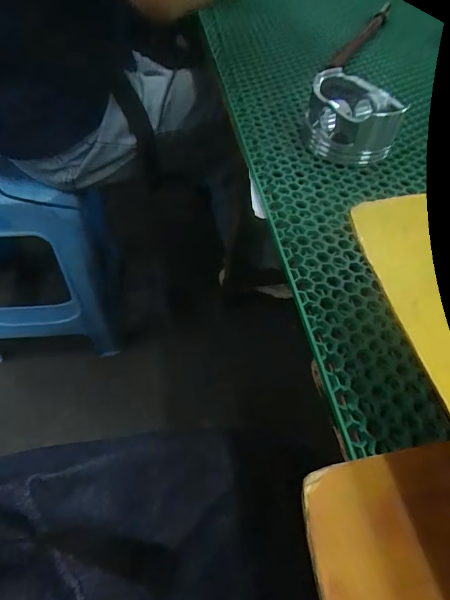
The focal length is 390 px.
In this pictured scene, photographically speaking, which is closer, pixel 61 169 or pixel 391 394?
pixel 391 394

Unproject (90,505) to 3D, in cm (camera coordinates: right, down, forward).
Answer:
(-11.1, 17.0, 31.9)

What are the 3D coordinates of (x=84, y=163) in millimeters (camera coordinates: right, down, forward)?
(-209, -204, 575)

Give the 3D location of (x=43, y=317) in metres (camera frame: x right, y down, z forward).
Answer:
(-0.385, 0.036, 0.822)

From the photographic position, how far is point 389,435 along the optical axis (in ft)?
0.674

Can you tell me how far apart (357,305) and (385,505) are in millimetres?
123

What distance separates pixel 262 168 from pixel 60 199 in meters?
0.450

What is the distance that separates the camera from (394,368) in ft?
0.758

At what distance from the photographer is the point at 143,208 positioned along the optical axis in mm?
872

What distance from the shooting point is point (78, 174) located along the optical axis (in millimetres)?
593

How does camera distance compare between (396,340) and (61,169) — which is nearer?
(396,340)

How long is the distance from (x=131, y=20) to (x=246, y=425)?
0.602 m

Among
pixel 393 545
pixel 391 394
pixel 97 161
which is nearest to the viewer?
pixel 393 545

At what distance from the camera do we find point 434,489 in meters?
0.186

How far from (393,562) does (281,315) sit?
988 mm

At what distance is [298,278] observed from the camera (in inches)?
10.76

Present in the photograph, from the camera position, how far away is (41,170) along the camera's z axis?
600 mm

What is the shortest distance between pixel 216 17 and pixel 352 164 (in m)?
0.284

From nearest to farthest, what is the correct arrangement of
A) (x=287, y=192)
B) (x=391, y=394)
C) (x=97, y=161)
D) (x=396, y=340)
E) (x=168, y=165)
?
(x=391, y=394) → (x=396, y=340) → (x=287, y=192) → (x=97, y=161) → (x=168, y=165)

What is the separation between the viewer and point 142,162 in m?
0.674

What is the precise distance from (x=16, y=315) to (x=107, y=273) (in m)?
0.283

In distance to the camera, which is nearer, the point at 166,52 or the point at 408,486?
the point at 408,486

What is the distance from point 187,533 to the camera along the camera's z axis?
35.5 centimetres
